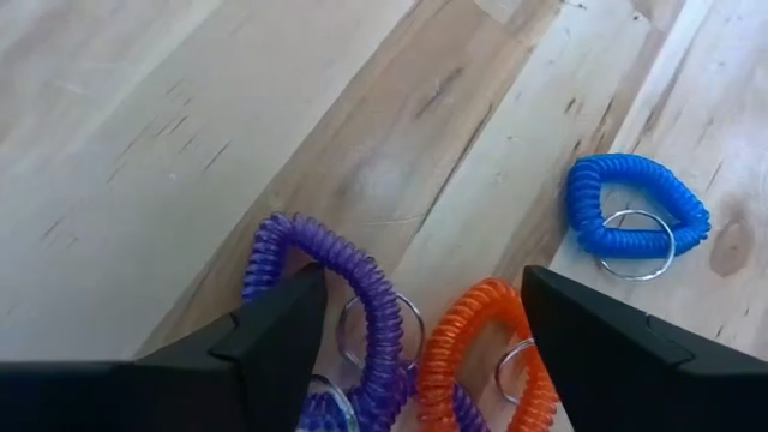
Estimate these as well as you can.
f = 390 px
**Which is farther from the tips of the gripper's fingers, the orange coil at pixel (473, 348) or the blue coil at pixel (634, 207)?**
The blue coil.

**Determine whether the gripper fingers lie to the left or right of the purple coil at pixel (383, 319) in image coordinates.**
Right.

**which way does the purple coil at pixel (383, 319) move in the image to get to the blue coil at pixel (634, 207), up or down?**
Up.

